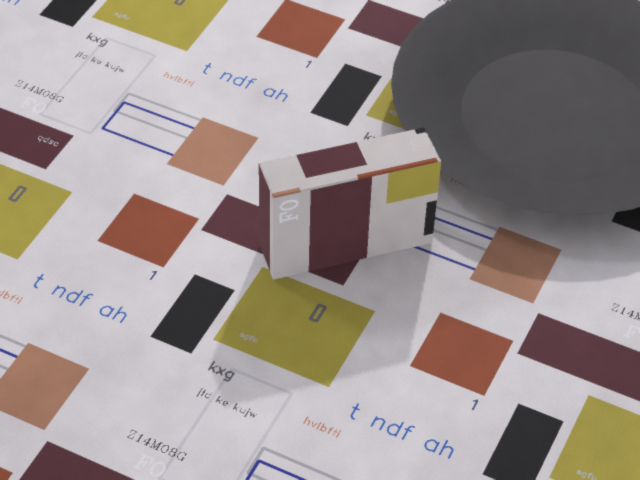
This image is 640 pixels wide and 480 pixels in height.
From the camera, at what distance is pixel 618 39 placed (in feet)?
3.217

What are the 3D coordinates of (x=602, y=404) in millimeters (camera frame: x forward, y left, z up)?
(821, -138, -80)

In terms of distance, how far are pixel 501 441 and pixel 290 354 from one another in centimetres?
11.4

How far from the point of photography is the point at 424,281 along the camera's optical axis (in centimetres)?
87.0

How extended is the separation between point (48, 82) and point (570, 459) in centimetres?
37.4

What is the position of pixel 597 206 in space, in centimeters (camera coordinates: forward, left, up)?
(88.1, -14.5, 1.8)

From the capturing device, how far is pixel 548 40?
98.6cm

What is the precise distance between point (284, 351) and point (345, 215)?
7.5 centimetres

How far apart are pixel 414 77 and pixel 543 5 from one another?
102mm

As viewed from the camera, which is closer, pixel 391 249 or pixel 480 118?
pixel 391 249

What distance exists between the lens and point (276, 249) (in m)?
0.851

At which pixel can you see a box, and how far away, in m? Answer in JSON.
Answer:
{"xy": [348, 202], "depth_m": 0.841}

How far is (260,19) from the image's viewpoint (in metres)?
1.002

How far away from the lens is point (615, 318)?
0.857 m

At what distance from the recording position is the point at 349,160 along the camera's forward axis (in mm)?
838

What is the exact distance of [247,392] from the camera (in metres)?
0.821

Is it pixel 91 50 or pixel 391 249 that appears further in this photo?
pixel 91 50
